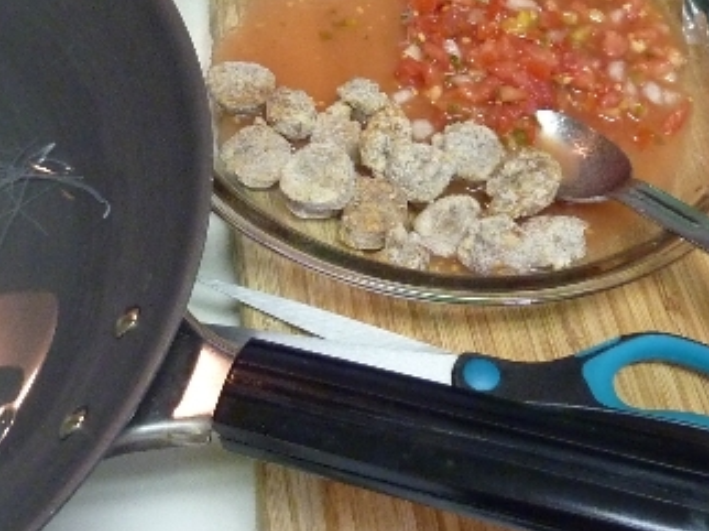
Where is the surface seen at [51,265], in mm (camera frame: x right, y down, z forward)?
(-132, 0, 513)

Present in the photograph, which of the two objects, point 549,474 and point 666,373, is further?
point 666,373

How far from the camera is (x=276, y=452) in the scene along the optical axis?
1.36 ft

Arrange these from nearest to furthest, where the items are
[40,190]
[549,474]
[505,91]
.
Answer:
[549,474] < [40,190] < [505,91]

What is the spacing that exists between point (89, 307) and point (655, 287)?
0.28 meters

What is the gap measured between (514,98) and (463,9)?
2.8 inches

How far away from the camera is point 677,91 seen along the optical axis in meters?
0.71

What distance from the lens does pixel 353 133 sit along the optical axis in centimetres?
64

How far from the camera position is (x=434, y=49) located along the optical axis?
27.5 inches

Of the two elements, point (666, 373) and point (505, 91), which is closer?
point (666, 373)

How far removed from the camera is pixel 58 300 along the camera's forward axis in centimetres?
50

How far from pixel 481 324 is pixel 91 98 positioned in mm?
213

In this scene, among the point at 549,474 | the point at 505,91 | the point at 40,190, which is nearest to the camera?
the point at 549,474

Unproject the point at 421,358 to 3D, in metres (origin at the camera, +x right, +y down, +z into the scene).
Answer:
(0.03, 0.04, 0.50)

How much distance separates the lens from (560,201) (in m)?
0.64

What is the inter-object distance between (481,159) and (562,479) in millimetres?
265

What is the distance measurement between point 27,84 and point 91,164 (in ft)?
0.20

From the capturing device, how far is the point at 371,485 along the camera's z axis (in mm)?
411

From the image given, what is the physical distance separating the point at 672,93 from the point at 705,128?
31 mm

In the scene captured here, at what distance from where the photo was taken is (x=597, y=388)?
51 cm

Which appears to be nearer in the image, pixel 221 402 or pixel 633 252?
pixel 221 402

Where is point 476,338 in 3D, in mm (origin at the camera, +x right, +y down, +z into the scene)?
(57, 33, 576)

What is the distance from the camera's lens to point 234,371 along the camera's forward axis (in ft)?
1.35
